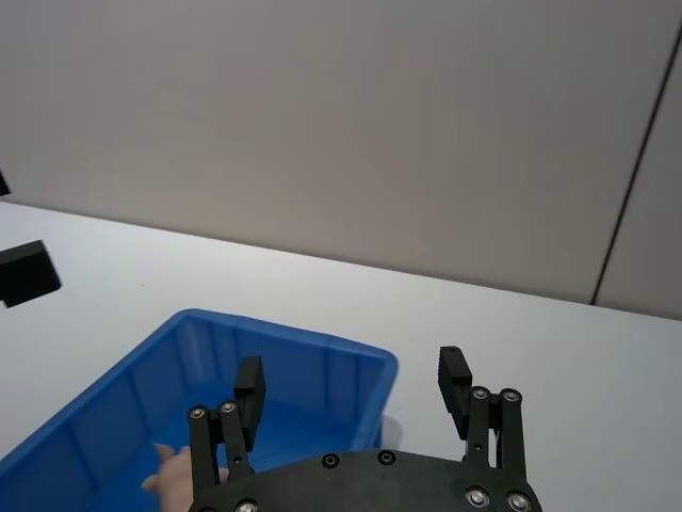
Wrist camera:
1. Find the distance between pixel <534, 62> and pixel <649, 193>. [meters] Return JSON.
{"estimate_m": 0.165}
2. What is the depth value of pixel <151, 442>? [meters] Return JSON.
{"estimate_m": 0.295}
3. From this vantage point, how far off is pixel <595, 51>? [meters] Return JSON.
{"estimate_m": 0.355}
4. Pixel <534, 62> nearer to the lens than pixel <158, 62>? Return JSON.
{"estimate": true}
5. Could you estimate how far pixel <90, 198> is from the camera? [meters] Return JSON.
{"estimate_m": 0.655}
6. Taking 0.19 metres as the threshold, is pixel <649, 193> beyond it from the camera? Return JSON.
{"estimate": true}
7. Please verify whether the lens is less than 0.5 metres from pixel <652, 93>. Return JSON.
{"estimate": true}
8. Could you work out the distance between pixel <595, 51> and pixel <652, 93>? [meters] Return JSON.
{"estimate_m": 0.060}
